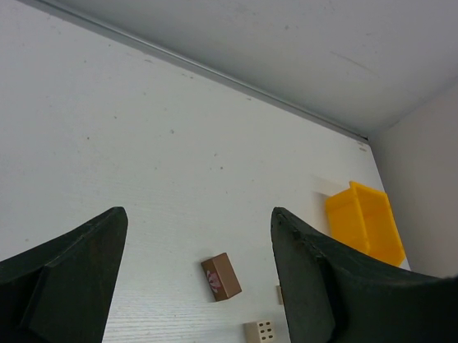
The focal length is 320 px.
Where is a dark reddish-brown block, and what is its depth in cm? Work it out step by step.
Location: (219, 270)
Edges: (213, 258), (229, 297)
Size in pixels = √((229 − 213)² + (297 − 258)²) = 42 px
True size ≈ 5.5 cm
Depth = focal length × true size ÷ size in pixels = 320 × 5.5 ÷ 42 = 41.9 cm
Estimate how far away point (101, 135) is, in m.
0.453
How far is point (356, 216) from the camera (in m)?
0.585
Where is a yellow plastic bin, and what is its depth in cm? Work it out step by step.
Location: (359, 210)
Edges: (326, 200), (398, 234)
Size in pixels = √((398 − 326)² + (234 − 200)²) = 80 px
True size ≈ 15.4 cm
Depth = focal length × true size ÷ size in pixels = 320 × 15.4 ÷ 80 = 61.6 cm
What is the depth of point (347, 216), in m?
0.602
